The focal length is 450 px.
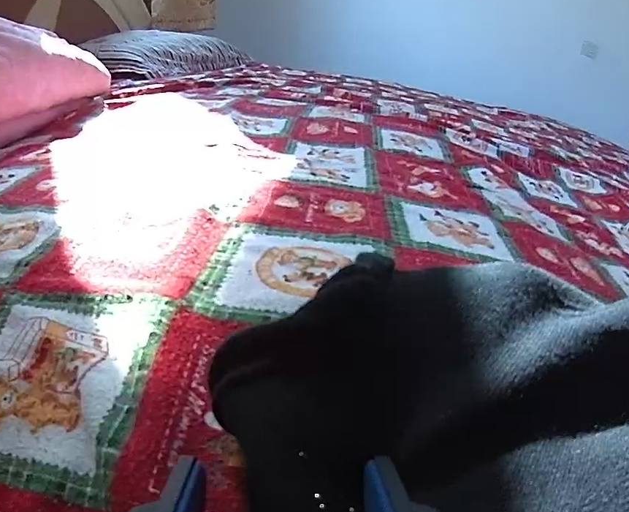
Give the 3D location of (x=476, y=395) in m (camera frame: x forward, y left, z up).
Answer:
(0.116, -0.046, -0.037)

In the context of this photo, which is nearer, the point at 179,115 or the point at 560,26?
the point at 179,115

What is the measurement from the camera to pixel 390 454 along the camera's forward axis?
0.357ft

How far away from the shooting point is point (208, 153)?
1.323 feet

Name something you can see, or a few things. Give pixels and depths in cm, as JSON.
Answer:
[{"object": "bed", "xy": [17, 325], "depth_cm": 16.9}]

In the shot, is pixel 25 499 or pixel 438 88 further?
pixel 438 88

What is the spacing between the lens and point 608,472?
107 millimetres

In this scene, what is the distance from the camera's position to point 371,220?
0.30 meters

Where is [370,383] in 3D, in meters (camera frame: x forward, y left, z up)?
(0.118, -0.015, -0.034)

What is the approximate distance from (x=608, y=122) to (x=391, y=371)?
8.992ft

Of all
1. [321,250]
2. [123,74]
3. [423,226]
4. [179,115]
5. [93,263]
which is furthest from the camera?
[123,74]

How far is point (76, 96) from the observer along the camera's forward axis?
0.57 meters

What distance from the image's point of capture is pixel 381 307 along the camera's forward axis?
12.9 centimetres

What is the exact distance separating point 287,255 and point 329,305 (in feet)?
0.38

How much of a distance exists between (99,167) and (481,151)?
48.9 centimetres

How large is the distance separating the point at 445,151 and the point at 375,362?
471 millimetres

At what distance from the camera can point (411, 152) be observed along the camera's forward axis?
0.50 m

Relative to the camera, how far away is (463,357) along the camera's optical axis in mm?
123
